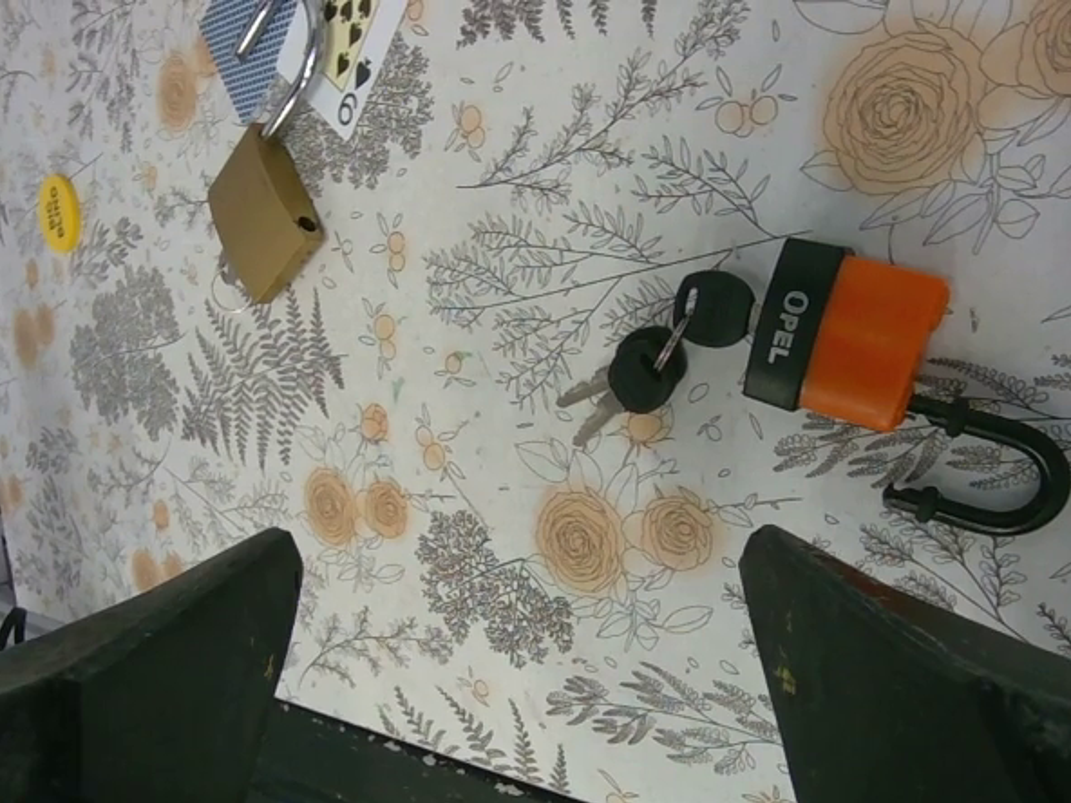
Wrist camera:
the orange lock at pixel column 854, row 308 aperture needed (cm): 4.1
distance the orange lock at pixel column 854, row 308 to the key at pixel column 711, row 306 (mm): 42
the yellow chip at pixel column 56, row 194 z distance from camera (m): 0.511
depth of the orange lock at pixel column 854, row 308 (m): 0.201
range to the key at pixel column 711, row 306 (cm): 22.9
